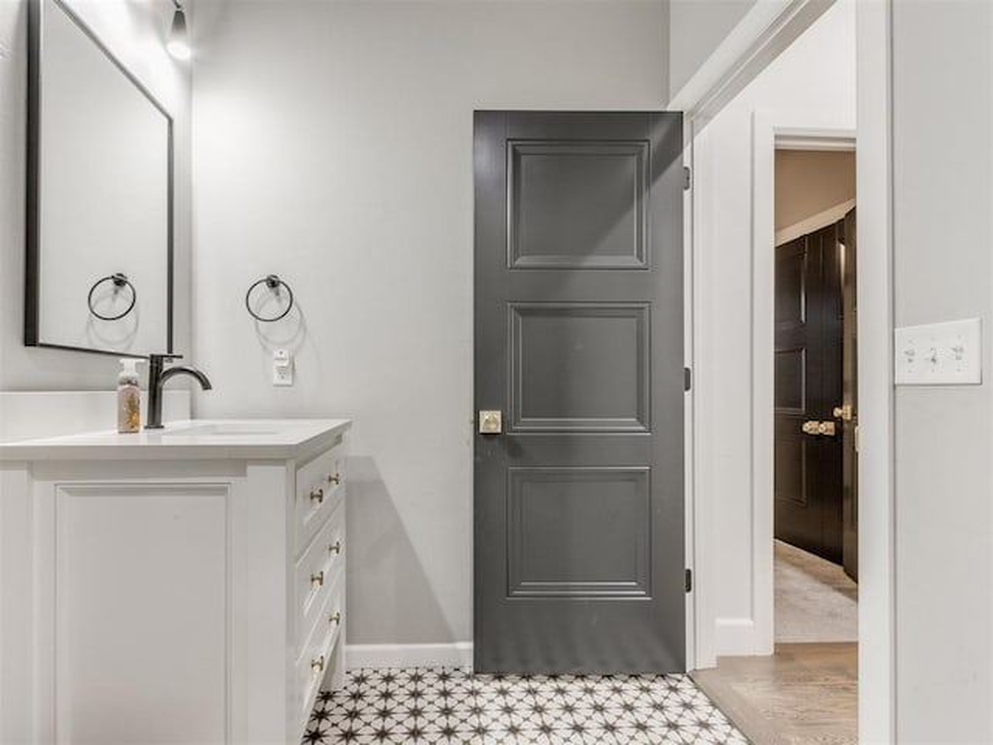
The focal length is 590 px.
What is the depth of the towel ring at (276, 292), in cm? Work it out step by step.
Opposite edges: (244, 298), (294, 298)
Physical span: about 18.8 cm
Span in the image = 294 - 244 = 50 px
Depth = focal length * physical span / span in the image = 590 * 18.8 / 50 = 221.8 cm
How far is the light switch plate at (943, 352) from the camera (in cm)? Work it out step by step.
Opposite edges: (894, 352), (981, 352)
Physical span: about 15.8 cm
Span in the image = 981 - 894 = 87 px
Depth = focal length * physical span / span in the image = 590 * 15.8 / 87 = 107.1 cm
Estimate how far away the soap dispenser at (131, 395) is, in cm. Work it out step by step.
Opposite edges: (129, 358), (129, 432)
Physical span: about 21.2 cm
Span in the image = 432 - 358 = 74 px
Depth = focal length * physical span / span in the image = 590 * 21.2 / 74 = 169.0 cm
